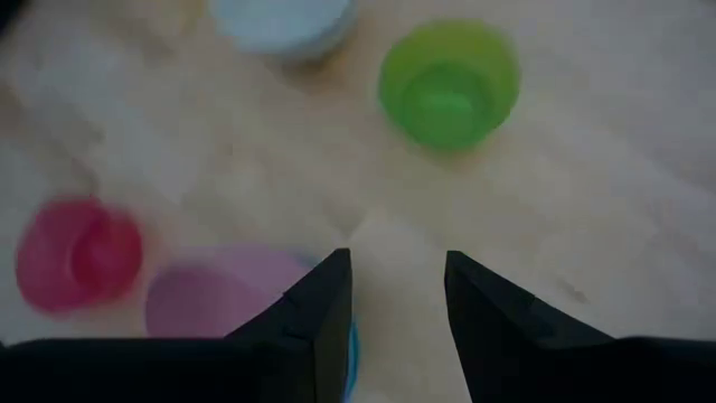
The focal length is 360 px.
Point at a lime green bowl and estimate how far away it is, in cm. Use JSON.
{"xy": [449, 90], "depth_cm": 35.8}
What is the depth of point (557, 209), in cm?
32.3
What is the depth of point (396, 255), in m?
0.342
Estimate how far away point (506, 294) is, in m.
0.074
